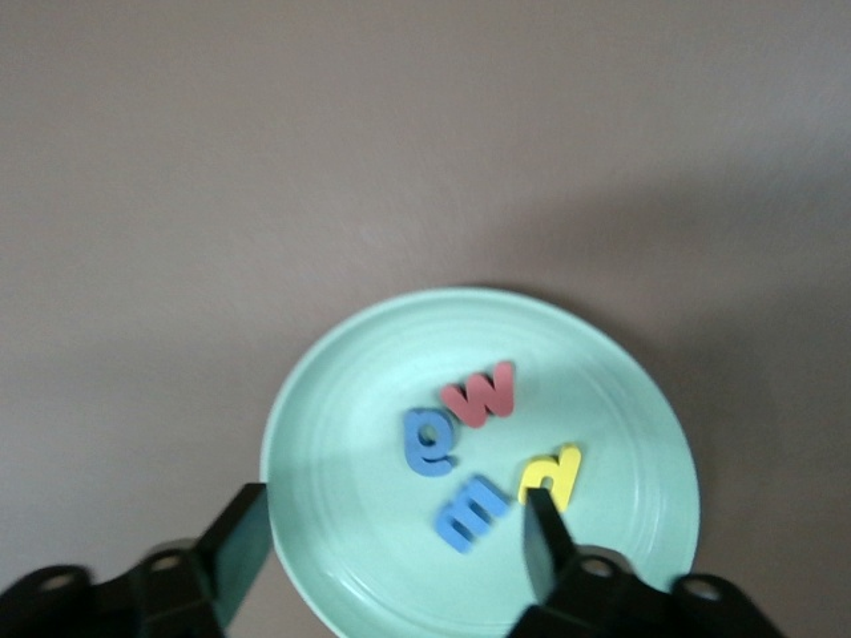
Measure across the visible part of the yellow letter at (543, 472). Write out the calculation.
Real size ≈ 2.3 cm
Endpoints: (525, 467), (574, 482)
Size in the image = √((574 − 525)² + (482 − 467)²) = 51 px
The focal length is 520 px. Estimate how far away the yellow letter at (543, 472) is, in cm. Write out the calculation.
Distance = focal length × real size / size in the image = 520 × 2.3 / 51 = 23.5 cm
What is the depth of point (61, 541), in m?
0.317
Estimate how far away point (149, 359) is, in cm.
28.4
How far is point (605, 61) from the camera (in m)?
0.218
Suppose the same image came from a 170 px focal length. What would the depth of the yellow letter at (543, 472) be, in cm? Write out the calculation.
Distance = focal length × real size / size in the image = 170 × 2.3 / 51 = 7.7 cm
